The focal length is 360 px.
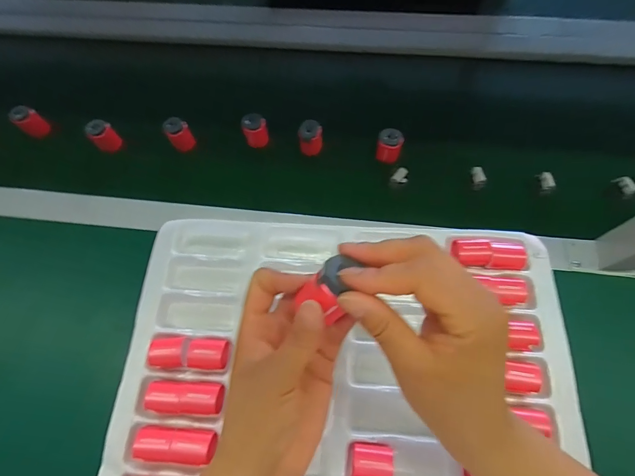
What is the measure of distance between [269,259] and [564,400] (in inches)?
13.34

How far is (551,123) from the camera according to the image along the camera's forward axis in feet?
1.829

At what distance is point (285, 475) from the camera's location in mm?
224

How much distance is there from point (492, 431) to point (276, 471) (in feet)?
0.431

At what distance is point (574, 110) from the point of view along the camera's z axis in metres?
0.535

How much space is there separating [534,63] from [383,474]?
0.639 metres

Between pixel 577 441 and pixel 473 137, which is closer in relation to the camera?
pixel 577 441

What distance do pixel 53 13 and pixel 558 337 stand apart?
1.194 m

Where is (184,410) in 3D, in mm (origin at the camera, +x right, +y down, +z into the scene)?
(-131, 169, 351)

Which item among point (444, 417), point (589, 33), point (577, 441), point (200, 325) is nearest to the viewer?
point (444, 417)

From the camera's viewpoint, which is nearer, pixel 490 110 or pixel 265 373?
pixel 265 373

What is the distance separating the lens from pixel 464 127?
64.8 cm

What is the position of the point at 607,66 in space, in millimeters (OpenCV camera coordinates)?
(421, -249, 520)

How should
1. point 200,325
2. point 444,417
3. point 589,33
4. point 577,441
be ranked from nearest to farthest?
1. point 444,417
2. point 577,441
3. point 200,325
4. point 589,33

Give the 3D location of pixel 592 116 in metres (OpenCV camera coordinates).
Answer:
(0.396, -0.175, 0.515)

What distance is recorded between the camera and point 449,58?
0.652 m

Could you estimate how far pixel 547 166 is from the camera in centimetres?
55.2

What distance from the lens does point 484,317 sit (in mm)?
185

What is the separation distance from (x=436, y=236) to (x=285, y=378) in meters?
0.279

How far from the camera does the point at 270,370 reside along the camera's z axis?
22.1cm

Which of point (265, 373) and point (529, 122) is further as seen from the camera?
point (529, 122)

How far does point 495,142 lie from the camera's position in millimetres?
616

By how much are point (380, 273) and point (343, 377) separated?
0.210m
